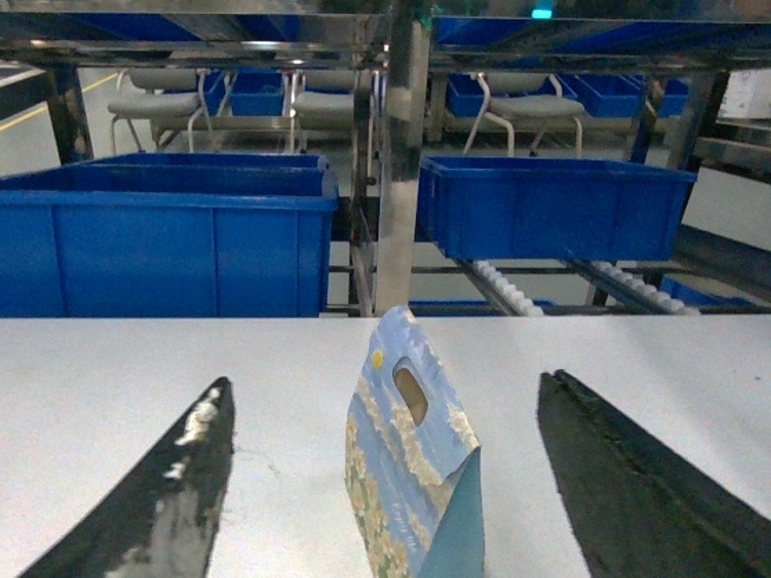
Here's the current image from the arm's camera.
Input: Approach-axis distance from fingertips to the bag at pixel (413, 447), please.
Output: Around 5.3 in forward.
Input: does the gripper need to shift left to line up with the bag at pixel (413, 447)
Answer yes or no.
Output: No.
